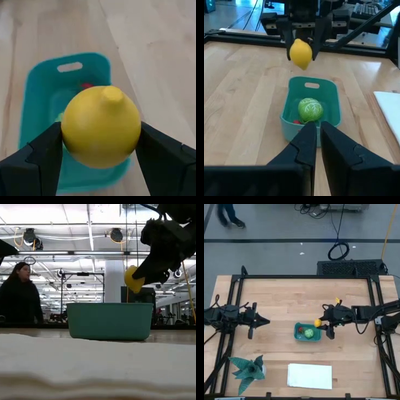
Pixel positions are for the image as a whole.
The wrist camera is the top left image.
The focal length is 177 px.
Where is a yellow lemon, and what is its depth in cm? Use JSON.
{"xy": [100, 126], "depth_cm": 8.1}
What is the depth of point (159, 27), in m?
0.308
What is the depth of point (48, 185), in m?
0.071
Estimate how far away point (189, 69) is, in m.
0.251
